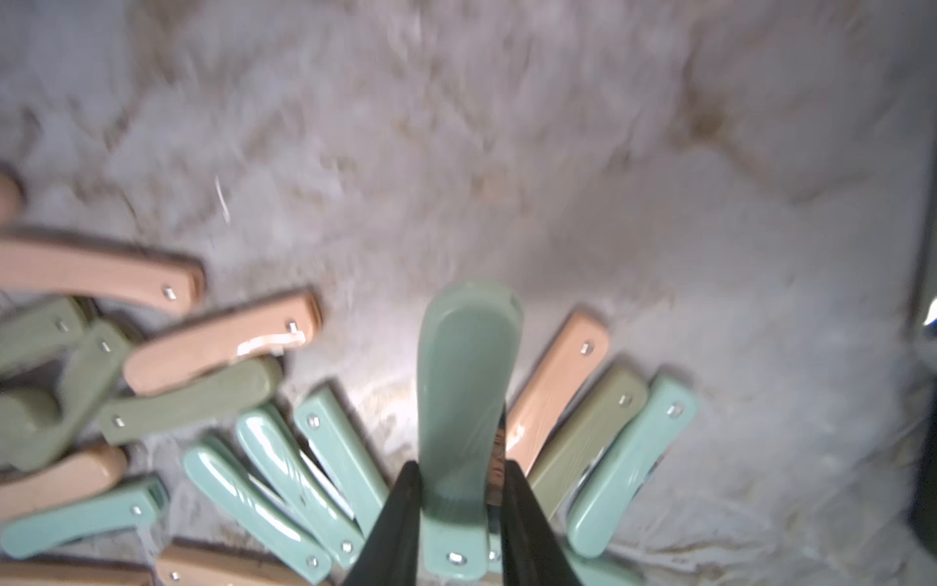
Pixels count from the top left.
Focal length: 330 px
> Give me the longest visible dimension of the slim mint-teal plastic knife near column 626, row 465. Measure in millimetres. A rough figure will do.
96 mm
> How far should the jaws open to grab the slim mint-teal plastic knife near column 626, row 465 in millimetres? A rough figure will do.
22 mm
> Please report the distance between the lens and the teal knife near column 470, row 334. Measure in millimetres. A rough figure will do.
69 mm
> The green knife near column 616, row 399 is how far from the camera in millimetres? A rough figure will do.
153 mm
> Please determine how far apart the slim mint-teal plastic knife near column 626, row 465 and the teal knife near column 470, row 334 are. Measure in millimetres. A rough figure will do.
137 mm
